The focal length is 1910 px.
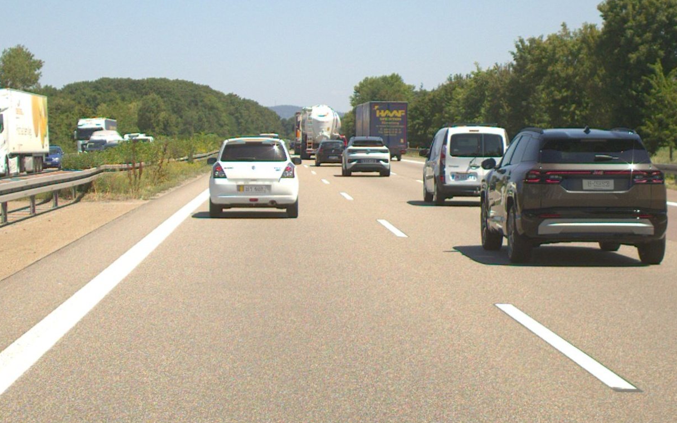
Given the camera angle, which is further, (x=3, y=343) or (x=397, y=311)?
(x=397, y=311)

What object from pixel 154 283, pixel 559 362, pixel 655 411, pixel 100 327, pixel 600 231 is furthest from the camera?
pixel 600 231

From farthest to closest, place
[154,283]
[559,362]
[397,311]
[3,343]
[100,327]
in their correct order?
1. [154,283]
2. [397,311]
3. [100,327]
4. [3,343]
5. [559,362]

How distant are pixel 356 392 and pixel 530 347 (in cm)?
287

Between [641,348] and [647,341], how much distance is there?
0.52 m

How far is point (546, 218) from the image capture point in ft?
72.0

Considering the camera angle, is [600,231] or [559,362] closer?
[559,362]

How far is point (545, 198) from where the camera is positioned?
21.8 m

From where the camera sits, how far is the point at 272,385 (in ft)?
38.7

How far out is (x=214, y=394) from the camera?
11.4 m

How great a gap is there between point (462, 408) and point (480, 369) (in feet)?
6.15

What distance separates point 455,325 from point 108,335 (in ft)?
9.50

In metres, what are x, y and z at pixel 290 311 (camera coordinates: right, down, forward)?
(-0.42, 0.87, 16.72)

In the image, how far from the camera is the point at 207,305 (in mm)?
17320

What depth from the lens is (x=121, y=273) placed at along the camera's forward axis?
69.4 ft

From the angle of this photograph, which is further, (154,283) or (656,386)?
(154,283)

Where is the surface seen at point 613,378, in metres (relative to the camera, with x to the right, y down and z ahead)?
(1.77, 1.07, 12.38)

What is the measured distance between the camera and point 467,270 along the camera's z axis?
869 inches

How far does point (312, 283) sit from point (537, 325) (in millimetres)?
4618

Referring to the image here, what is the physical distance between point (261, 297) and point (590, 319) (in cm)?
334

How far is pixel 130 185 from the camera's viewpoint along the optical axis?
153 feet

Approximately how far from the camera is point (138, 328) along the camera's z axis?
50.2 ft

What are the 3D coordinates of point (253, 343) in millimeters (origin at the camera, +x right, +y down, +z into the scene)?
(-626, 969, 14114)
